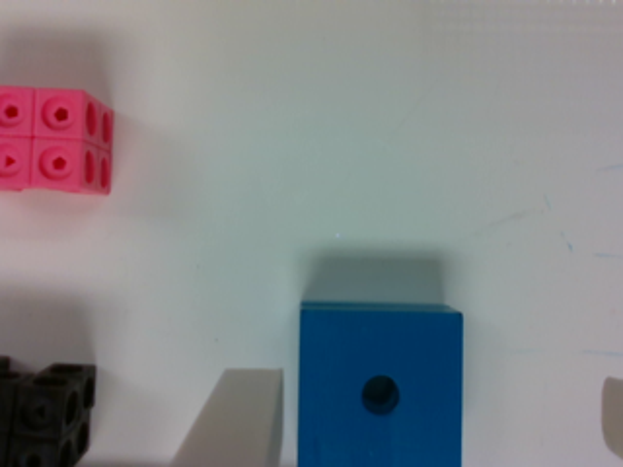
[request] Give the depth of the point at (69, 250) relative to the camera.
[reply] 26.4 cm
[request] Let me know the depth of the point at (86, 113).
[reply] 24.4 cm
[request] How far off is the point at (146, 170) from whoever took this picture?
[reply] 26.6 cm
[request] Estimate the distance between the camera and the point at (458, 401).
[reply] 23.4 cm
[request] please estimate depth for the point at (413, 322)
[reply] 23.6 cm
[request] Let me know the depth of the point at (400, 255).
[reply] 26.8 cm
